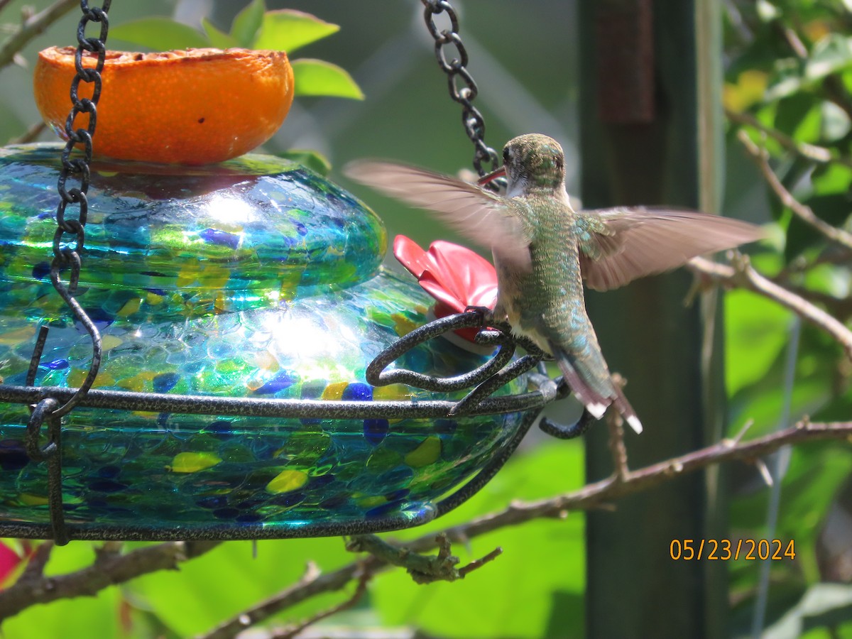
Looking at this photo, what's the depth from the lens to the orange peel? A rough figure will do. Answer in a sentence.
The camera is separated from the orange peel by 405 mm.
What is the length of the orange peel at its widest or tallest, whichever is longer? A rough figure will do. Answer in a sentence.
The longest visible dimension of the orange peel is 68 mm.
